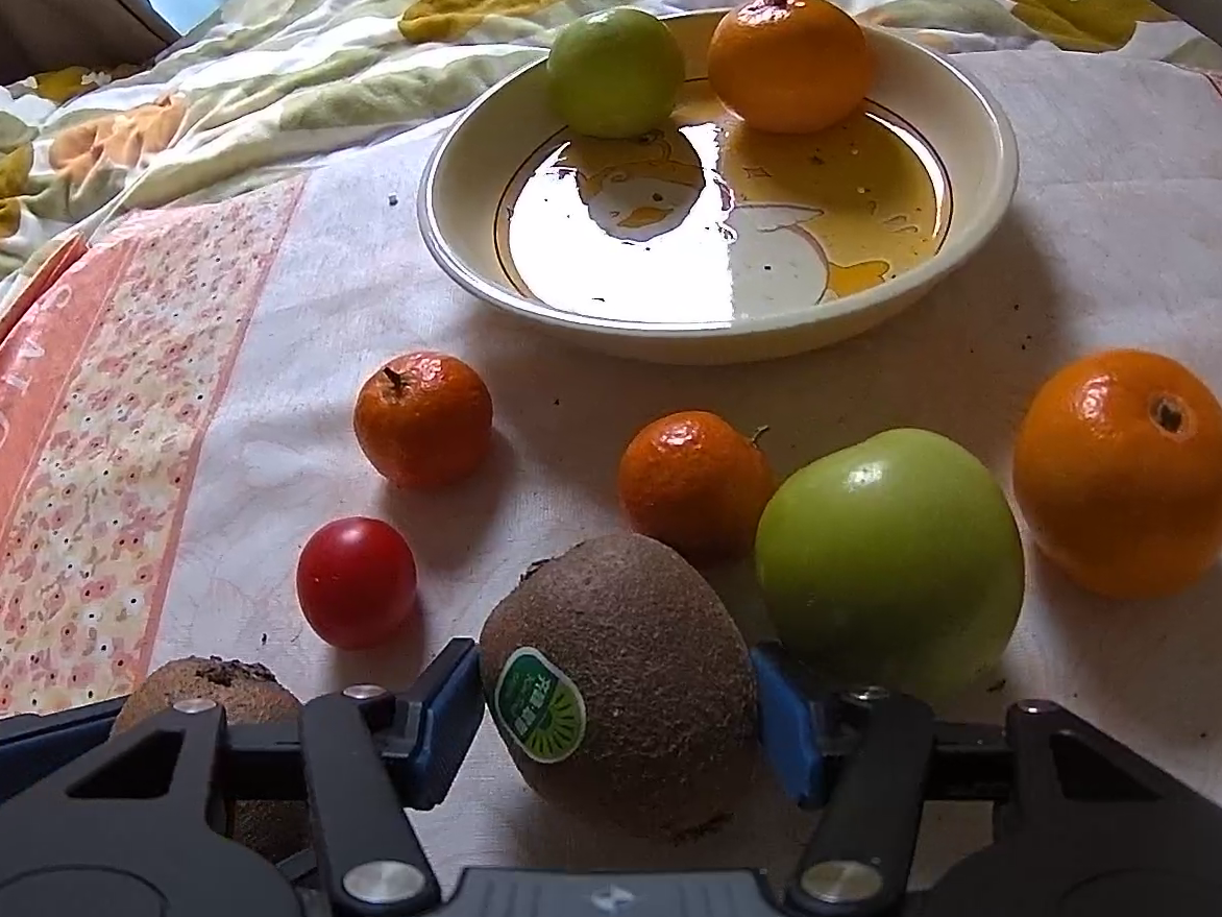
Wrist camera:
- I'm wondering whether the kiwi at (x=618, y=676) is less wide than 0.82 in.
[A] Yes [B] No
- B
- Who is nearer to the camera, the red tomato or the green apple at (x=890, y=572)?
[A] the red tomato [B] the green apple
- B
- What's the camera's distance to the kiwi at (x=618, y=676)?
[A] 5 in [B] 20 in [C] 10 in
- A
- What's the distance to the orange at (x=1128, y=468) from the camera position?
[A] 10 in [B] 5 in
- B
